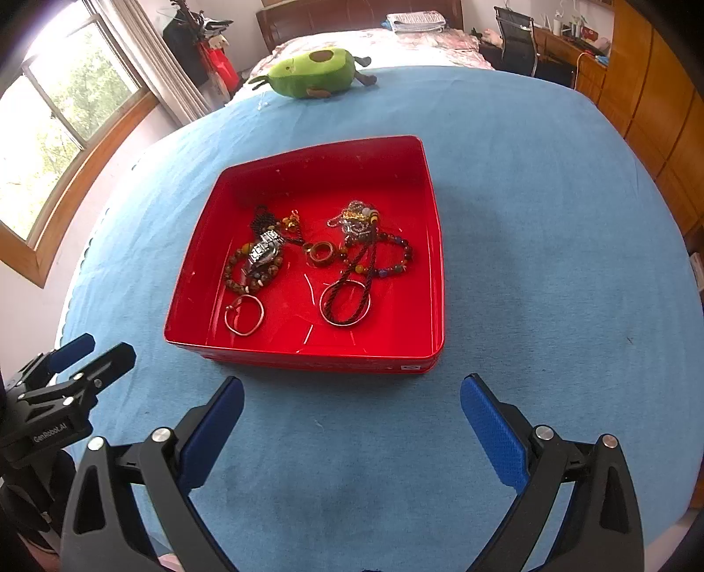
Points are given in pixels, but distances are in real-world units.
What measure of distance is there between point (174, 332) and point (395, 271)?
229 mm

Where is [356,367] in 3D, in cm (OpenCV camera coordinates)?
(0.3, 5.2, 20.5)

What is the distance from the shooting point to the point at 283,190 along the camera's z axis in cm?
31.9

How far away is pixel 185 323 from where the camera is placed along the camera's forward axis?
24.0 centimetres

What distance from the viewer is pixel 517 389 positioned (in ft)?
0.649

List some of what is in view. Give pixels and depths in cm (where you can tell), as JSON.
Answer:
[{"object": "red tray", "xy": [434, 247]}, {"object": "silver bangle", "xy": [244, 315]}, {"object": "blue cloth", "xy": [550, 264], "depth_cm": 22.9}, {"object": "green avocado plush toy", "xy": [315, 73], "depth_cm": 37.7}, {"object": "brown ring", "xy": [322, 255]}, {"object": "metal watch", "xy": [263, 253], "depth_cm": 27.7}]

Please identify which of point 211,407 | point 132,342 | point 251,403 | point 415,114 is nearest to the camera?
point 211,407

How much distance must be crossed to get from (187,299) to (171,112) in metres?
1.997

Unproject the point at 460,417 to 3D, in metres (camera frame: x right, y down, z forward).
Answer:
(0.091, 0.100, 0.201)

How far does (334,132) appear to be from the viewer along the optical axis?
36.9cm

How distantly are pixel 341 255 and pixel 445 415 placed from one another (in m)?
0.183

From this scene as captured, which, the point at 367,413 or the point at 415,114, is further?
the point at 415,114

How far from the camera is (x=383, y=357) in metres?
0.167

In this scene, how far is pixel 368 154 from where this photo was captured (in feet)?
0.872

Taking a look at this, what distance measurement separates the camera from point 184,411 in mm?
251

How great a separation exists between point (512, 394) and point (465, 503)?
0.106m

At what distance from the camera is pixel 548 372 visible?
195mm

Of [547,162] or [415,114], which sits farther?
[415,114]
